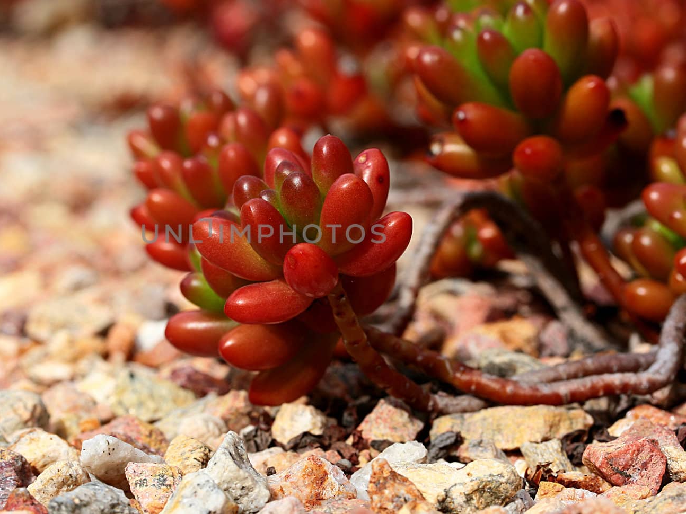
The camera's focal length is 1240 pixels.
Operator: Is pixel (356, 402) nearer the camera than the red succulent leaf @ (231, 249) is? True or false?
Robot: false
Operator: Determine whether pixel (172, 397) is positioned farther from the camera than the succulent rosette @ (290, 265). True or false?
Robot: true
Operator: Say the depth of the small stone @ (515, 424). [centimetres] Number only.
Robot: 21.8
